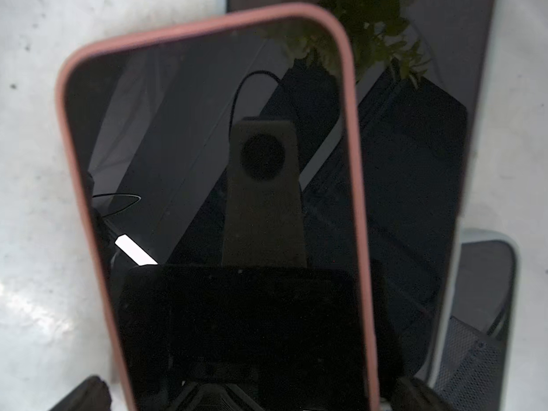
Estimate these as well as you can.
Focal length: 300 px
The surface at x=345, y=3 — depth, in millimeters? 92
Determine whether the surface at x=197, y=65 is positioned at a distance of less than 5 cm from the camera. No
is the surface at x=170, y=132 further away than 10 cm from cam No
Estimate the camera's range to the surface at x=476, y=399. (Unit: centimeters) 13.7
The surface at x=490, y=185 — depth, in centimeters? 12.1
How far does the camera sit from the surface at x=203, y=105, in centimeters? 8.5
